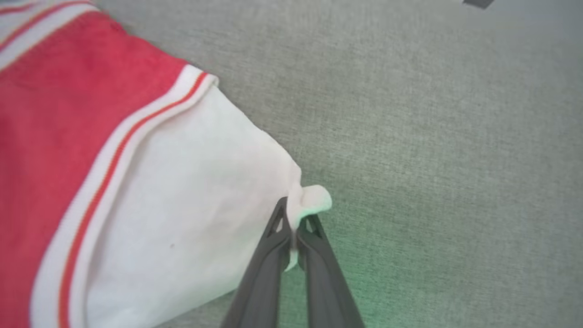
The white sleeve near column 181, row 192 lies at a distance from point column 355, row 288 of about 10 cm.
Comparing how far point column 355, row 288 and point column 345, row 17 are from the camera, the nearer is point column 355, row 288.
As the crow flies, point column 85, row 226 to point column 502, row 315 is 21 cm.
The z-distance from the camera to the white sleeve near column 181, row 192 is 10 cm.
